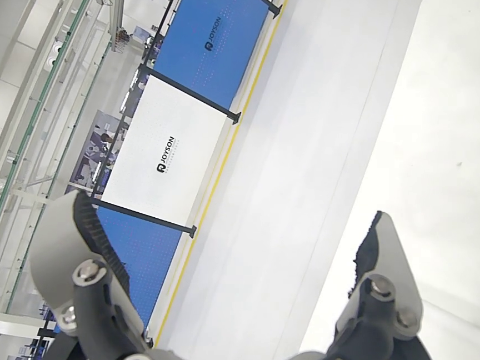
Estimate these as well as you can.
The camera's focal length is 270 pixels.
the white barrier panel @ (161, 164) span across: 91.8 centimetres
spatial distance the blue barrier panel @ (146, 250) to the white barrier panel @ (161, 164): 96.7 centimetres
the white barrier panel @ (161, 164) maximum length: 137.2 centimetres
